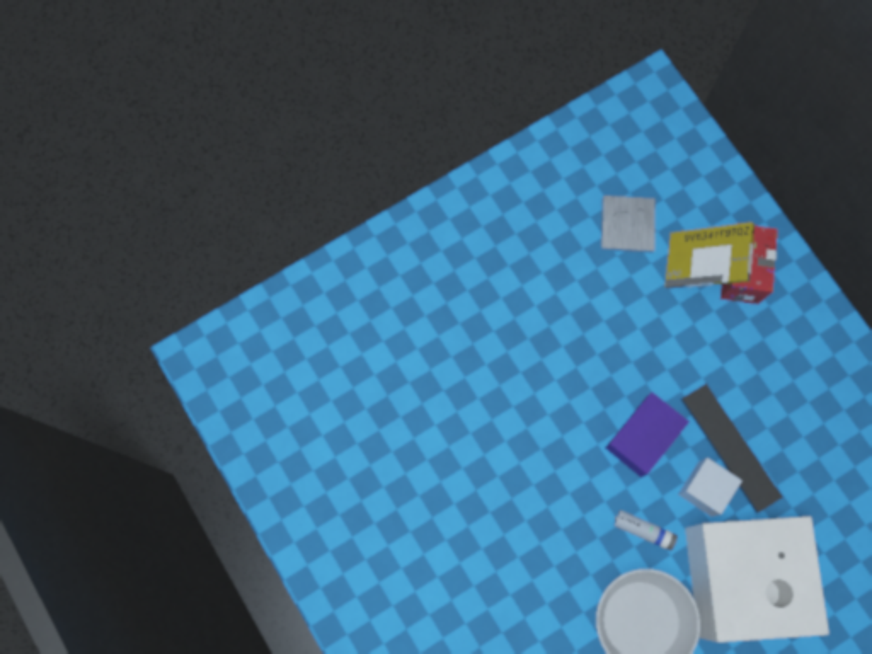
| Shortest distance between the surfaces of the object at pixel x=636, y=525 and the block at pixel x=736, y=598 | 1.1 centimetres |
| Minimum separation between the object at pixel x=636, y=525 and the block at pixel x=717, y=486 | 3.8 centimetres |
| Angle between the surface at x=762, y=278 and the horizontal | 0 degrees |
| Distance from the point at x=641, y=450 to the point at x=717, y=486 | 8.5 centimetres |
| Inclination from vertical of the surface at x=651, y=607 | 90 degrees |
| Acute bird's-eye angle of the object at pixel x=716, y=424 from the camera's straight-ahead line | 29 degrees |
